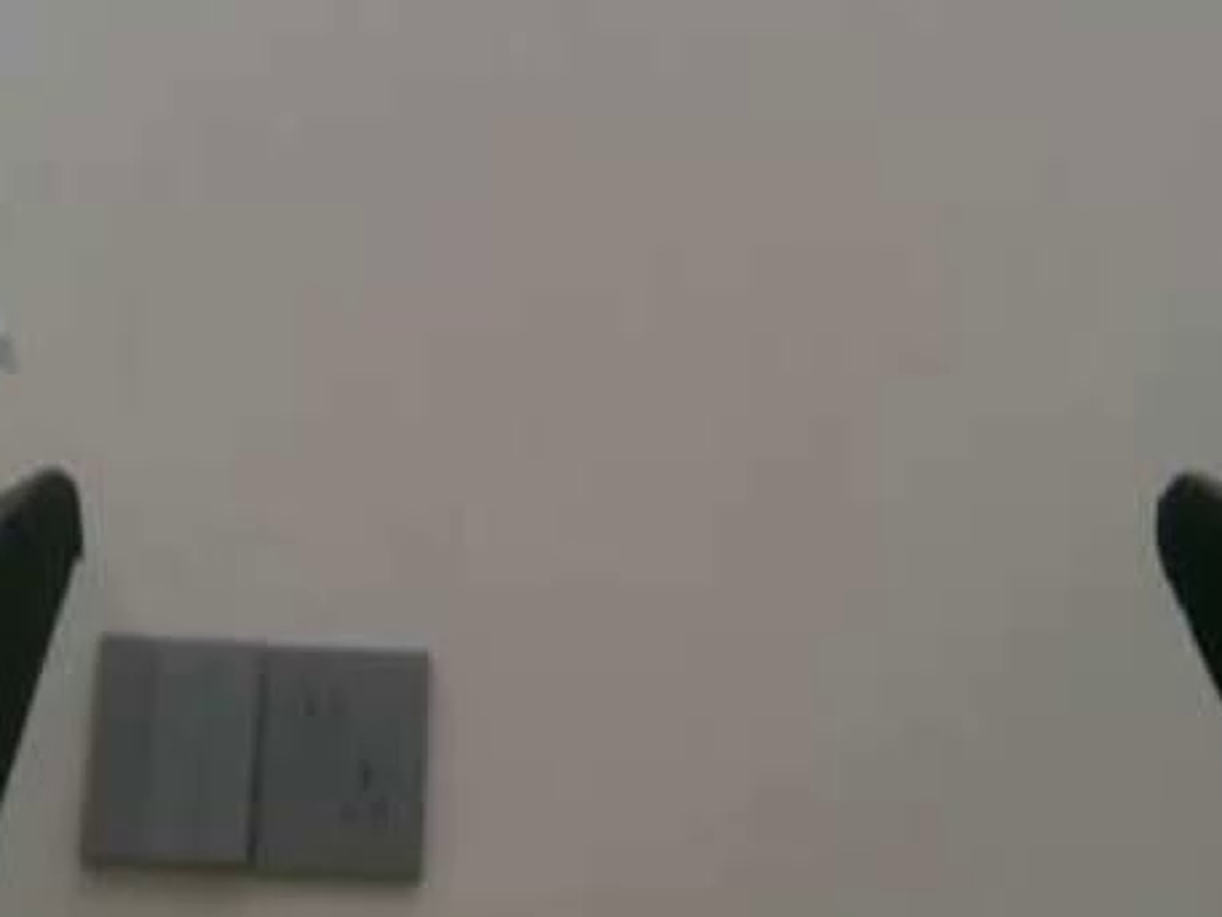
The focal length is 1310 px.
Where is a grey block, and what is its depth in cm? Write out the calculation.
Pixel: (346, 712)
Opposite edges: (259, 759), (427, 767)
Span in the image = sqrt((427 - 259)^2 + (767 - 759)^2) = 168 px
Actual span: about 8.3 cm
Distance from the camera = focal length * actual span / span in the image = 1310 * 8.3 / 168 = 64.7 cm
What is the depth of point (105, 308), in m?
0.704
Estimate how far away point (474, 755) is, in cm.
65.2
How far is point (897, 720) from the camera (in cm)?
65.9
